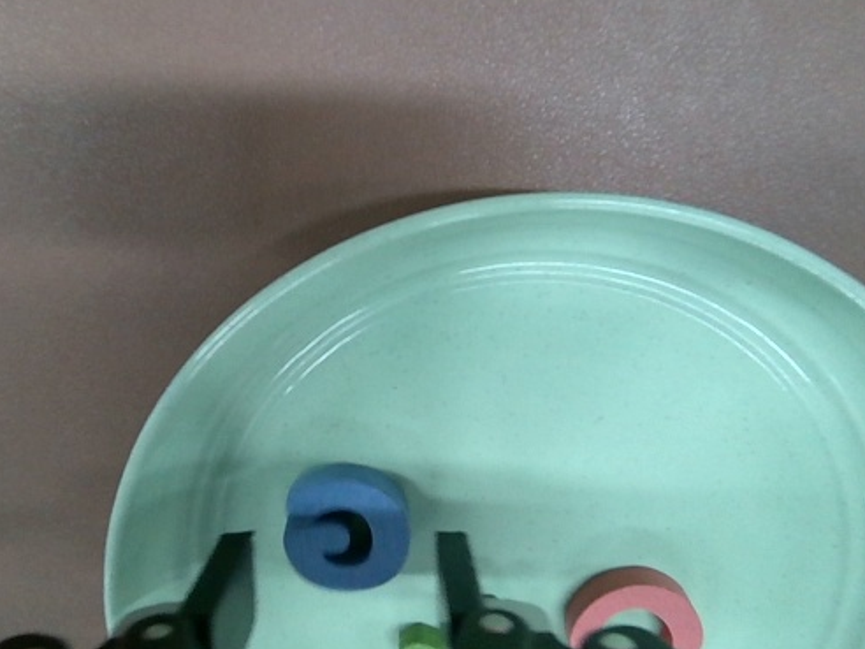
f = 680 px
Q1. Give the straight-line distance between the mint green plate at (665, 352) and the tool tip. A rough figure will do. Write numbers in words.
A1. nine centimetres

